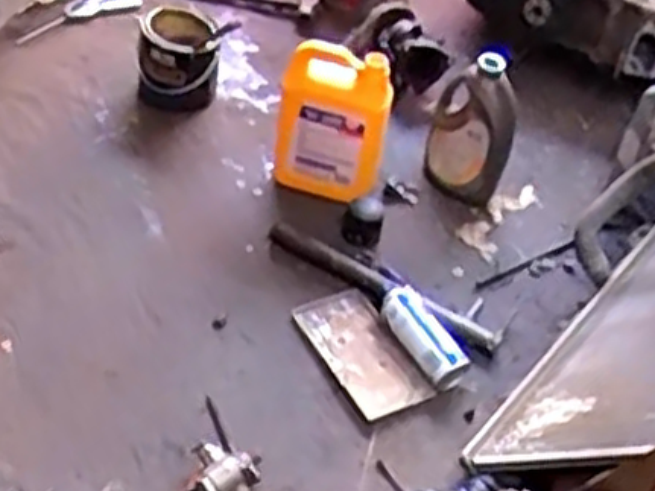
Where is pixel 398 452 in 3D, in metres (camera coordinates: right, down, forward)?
(0.104, 0.304, 1.510)

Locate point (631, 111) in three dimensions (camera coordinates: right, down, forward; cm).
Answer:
(54.8, -24.2, 188.8)

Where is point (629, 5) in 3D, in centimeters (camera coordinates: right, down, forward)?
(57.1, -45.4, 197.7)

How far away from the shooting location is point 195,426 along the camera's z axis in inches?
59.51

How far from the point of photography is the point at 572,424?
1.401 metres

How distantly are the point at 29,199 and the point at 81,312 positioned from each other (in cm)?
28.5

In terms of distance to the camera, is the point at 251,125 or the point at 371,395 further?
the point at 251,125

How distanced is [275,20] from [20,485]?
3.891 ft

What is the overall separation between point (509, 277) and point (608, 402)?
0.417 metres

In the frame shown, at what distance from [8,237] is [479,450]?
85.5 cm

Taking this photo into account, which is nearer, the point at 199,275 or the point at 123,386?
the point at 123,386

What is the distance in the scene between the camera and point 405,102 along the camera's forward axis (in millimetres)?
1991

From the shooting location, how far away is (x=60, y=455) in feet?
4.755

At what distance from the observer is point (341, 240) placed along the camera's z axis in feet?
5.863

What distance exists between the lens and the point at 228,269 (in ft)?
5.702

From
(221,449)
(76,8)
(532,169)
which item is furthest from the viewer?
(76,8)

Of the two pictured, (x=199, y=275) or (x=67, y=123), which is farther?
(x=67, y=123)

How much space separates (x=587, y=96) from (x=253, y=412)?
97.1 cm

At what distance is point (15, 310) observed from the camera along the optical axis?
1.624 metres

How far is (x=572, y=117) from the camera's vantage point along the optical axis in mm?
2078

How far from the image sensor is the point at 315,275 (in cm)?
174.1

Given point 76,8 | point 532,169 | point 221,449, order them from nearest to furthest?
point 221,449 < point 532,169 < point 76,8

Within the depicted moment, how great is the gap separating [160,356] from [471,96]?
27.04 inches
